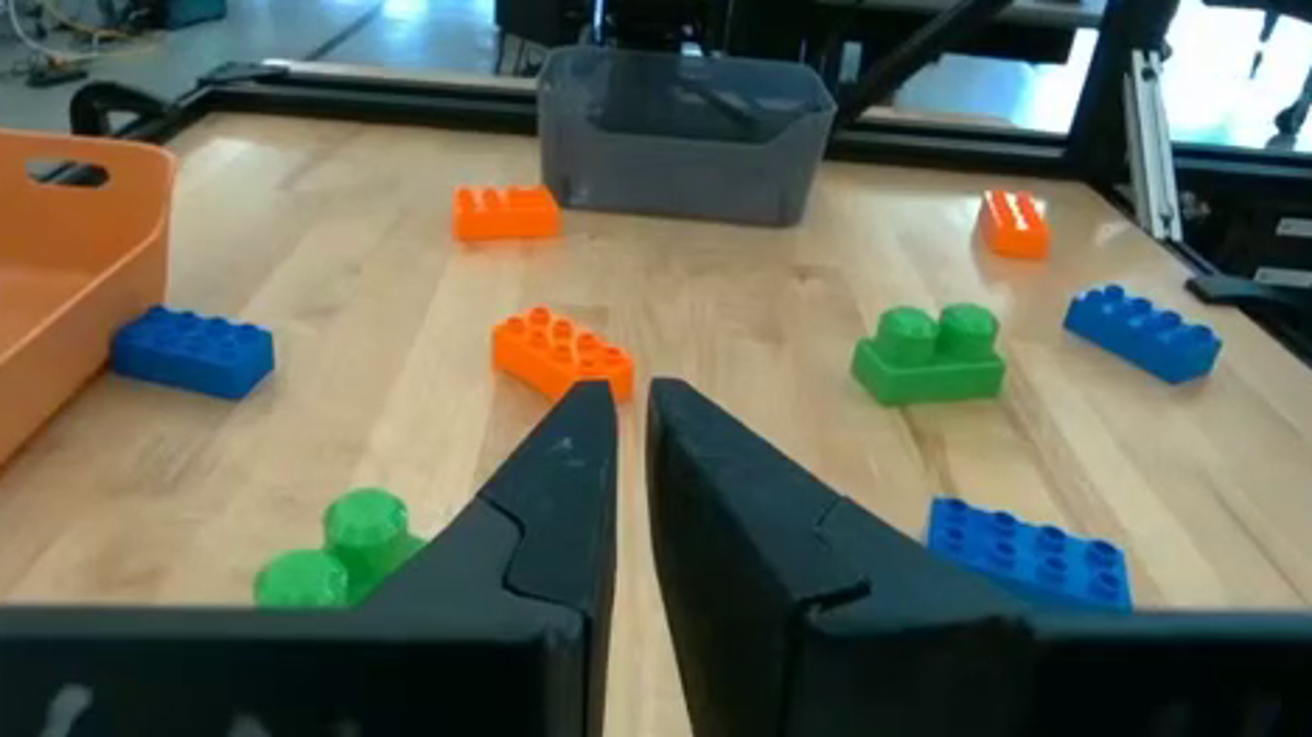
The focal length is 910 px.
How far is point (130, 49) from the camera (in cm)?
370.4
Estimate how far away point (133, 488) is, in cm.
34.7
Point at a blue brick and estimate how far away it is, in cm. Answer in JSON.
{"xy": [1061, 567], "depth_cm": 30.6}
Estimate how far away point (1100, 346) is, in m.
0.483
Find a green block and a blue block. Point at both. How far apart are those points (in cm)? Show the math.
Green block: at (929, 362), depth: about 42.3 cm
Blue block: at (189, 351), depth: about 39.8 cm
Gap in the image plane: about 33.6 cm
Depth gap = 42.3 - 39.8 = 2.5 cm
Distance = sqrt(gap in the image plane^2 + depth gap^2) = sqrt(33.6^2 + 2.5^2) = 33.7 cm
